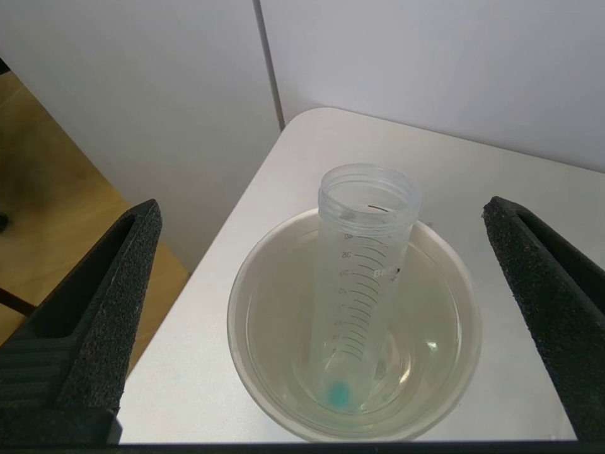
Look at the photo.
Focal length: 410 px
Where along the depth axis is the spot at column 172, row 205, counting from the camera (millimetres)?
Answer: 720 millimetres
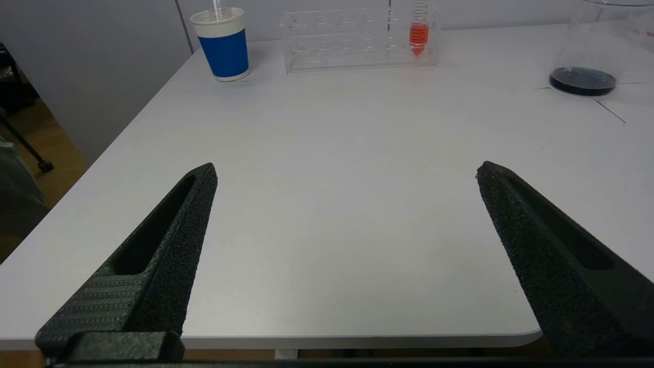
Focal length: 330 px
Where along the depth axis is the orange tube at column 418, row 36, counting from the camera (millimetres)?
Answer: 493 millimetres
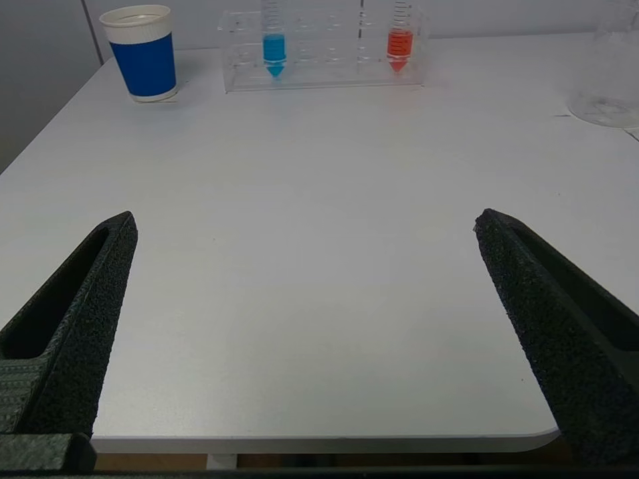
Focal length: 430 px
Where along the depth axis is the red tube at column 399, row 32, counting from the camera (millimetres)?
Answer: 498 millimetres
